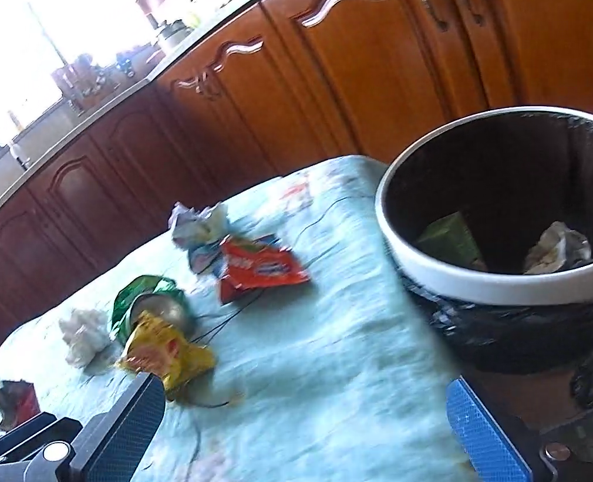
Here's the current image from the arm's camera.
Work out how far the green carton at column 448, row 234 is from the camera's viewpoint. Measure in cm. 26
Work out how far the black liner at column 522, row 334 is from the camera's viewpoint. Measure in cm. 15
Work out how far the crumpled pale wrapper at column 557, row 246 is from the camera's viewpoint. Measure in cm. 22
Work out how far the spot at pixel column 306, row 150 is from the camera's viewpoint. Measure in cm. 108
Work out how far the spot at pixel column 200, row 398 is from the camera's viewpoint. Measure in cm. 21
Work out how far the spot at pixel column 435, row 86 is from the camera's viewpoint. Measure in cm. 66
